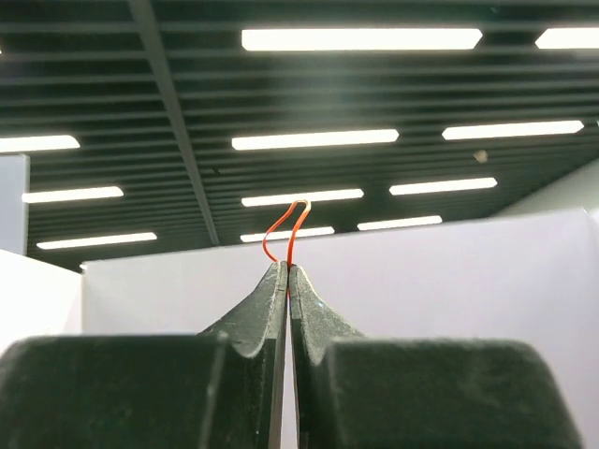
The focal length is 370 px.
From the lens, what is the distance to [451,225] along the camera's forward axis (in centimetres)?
85.4

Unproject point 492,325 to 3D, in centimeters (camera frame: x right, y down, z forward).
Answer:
(43.9, 21.5, 79.6)

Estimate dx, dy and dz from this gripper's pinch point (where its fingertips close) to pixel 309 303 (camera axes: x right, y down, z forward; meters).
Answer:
(0.006, 0.002, -0.051)

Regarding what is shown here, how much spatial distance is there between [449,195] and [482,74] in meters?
1.748

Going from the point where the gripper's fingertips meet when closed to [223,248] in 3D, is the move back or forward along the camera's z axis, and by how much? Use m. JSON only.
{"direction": "forward", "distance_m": 0.646}

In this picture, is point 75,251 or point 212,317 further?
point 75,251

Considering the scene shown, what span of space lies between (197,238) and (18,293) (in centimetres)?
329.3

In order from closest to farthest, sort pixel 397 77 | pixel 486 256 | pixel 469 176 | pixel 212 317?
pixel 212 317, pixel 486 256, pixel 397 77, pixel 469 176

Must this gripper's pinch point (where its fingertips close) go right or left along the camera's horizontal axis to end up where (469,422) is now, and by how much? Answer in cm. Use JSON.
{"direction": "right", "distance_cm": 1.6}

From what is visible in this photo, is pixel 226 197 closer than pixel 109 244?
Yes

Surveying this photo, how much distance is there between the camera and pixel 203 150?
2.434 metres

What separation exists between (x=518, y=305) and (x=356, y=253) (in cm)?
38.3

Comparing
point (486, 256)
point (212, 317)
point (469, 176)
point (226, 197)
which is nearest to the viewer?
point (212, 317)

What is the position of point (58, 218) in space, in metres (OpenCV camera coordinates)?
(-1.969, -0.080, 3.063)

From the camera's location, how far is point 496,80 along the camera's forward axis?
2176 mm

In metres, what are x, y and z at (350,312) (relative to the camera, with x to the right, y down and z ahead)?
(0.124, 0.181, 0.782)

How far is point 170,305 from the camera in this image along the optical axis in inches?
29.56

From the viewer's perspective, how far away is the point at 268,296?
0.104 metres

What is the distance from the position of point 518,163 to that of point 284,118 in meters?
2.317

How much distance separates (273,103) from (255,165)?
0.698 m

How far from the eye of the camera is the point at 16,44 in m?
1.567

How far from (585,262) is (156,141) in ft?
6.995

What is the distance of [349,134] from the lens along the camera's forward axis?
2.448m

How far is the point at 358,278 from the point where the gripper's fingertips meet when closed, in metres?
0.676

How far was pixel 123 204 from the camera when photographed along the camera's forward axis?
2992mm

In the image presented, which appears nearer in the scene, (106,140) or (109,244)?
(106,140)

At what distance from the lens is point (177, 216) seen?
3335mm
